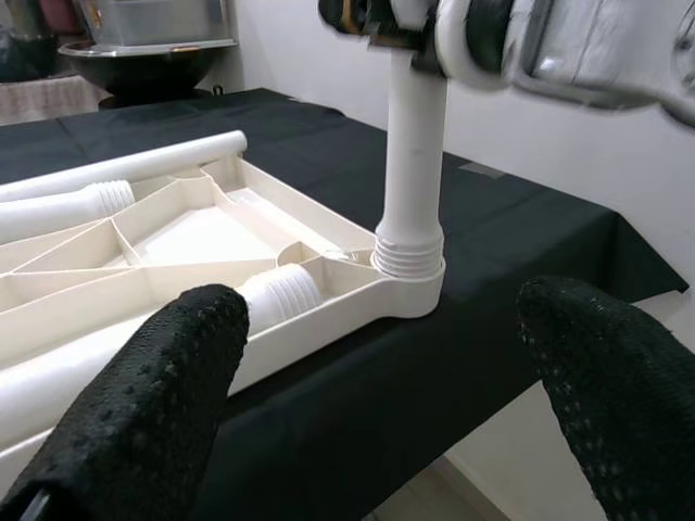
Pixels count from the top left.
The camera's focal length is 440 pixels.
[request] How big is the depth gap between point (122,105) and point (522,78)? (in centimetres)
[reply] around 82.4 centimeters
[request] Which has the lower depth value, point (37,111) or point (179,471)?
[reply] point (179,471)
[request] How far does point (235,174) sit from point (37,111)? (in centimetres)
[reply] around 94.8 centimeters
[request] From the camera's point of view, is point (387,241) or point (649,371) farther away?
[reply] point (387,241)
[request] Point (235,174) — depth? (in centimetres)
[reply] around 49.9 centimeters
